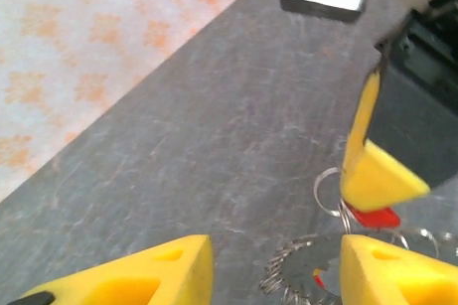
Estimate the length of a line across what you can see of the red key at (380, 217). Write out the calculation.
Real size ≈ 2.4 cm
Endpoints: (353, 215), (399, 219)
Size in the image = √((399 − 353)² + (219 − 215)²) = 46 px
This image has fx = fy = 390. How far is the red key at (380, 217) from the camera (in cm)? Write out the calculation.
Depth = focal length × real size / size in the image = 390 × 2.4 / 46 = 20.3 cm
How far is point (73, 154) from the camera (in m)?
0.565
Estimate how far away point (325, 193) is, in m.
0.410
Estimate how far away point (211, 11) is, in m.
0.755
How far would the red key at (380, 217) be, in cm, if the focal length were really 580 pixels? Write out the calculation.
Depth = focal length × real size / size in the image = 580 × 2.4 / 46 = 30.3 cm
